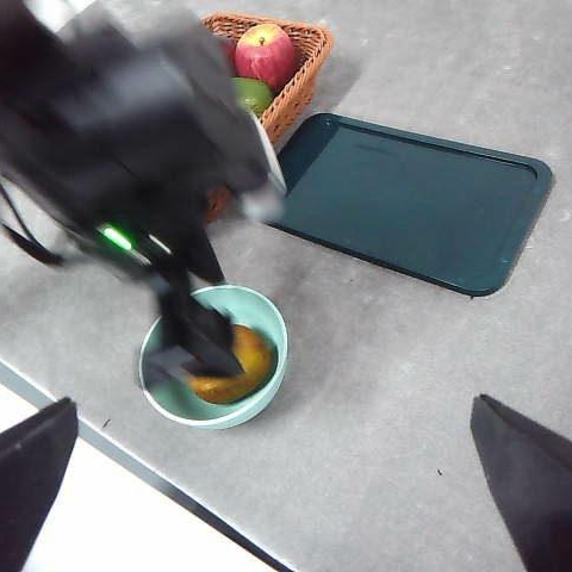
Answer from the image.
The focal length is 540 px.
So how far away from us is the wicker basket in this picture? 608mm or so.
So how far away from us is the dark tray in this picture? 507mm or so.
So how far away from us is the red apple-like fruit at pixel (266, 53) in this picture? 588mm or so.
So how far away from us is the bowl at pixel (171, 396) in this picture? 422mm or so.
Does the red apple-like fruit at pixel (266, 53) stretch wider than 43mm? Yes.
